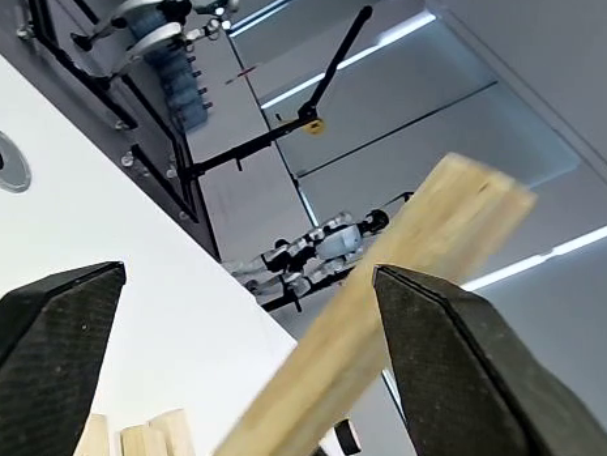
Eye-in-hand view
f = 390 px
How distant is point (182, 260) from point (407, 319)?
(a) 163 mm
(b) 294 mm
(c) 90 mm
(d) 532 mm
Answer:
d
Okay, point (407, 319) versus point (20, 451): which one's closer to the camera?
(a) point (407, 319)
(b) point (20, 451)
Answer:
b
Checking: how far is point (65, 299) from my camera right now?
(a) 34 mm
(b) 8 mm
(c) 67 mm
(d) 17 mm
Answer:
c
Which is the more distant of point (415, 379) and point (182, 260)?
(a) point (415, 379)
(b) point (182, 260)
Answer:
b
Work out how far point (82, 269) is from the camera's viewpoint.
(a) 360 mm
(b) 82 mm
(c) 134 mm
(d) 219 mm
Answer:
b
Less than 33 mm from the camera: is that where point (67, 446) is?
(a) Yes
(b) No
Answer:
b
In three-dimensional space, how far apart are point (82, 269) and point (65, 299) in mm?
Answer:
16 mm.
